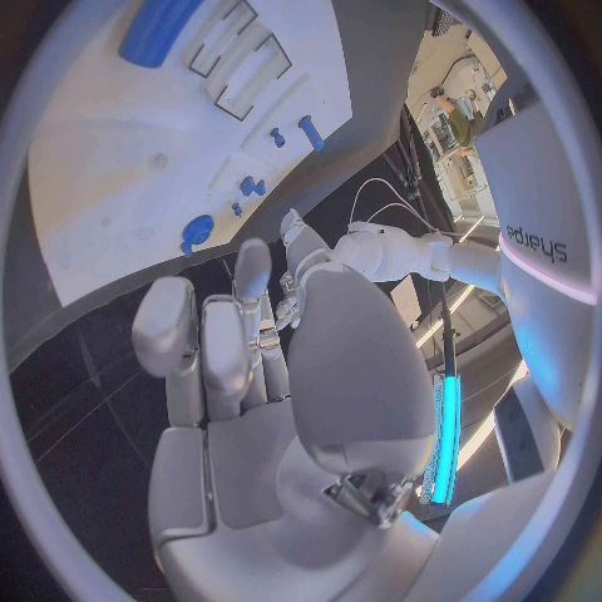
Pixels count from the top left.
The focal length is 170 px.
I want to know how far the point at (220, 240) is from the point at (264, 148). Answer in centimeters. 24.5 cm
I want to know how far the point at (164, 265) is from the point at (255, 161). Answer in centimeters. 24.6 cm
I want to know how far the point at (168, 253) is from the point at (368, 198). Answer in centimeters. 80.3 cm
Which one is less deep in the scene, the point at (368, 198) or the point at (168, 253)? the point at (168, 253)
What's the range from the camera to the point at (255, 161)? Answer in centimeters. 22.2 cm
